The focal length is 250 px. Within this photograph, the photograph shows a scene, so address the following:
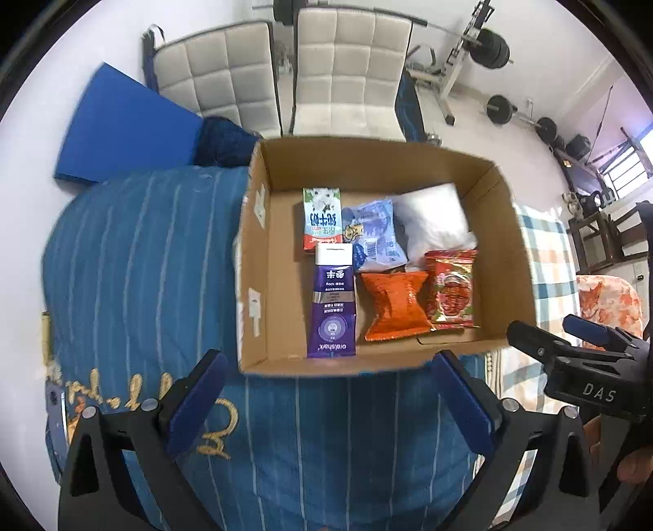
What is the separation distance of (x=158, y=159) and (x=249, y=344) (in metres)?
0.596

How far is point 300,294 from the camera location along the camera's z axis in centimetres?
32.9

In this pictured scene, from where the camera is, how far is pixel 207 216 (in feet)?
1.106

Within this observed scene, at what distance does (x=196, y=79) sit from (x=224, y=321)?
2.472 feet

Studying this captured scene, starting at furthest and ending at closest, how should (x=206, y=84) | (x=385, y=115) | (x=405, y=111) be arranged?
(x=405, y=111) > (x=385, y=115) > (x=206, y=84)

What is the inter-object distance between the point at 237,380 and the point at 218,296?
0.114m

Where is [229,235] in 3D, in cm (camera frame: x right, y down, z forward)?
(-13.9, -5.6, 33.4)

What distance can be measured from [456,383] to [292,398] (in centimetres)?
25.4

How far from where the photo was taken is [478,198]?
0.338m

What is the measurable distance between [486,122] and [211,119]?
210.2 centimetres

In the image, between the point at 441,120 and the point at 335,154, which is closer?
the point at 335,154

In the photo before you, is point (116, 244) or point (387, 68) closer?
point (116, 244)

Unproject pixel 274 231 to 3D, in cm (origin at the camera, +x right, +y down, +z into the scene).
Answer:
(-7.5, -6.0, 34.5)

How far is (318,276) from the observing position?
1.004ft

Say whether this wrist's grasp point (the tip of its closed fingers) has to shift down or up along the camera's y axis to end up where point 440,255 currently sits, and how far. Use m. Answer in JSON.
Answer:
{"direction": "up", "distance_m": 0.059}

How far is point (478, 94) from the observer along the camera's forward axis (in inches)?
60.93

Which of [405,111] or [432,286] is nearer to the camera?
[432,286]

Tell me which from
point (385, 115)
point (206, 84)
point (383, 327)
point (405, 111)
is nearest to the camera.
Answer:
point (383, 327)

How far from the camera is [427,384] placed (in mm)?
311

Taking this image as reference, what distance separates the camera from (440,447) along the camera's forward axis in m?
0.287

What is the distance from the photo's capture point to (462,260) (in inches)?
11.80

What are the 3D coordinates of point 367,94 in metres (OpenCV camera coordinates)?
(0.153, -0.699, 0.789)

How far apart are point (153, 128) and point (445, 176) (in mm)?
694

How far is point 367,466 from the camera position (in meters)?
0.276

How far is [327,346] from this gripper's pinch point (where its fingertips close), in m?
0.177

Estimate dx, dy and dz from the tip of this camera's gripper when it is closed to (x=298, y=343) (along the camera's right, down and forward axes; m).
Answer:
(-0.037, 0.053, 0.182)

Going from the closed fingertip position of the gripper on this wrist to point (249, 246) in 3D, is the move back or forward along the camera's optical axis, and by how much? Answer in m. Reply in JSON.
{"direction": "forward", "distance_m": 0.122}
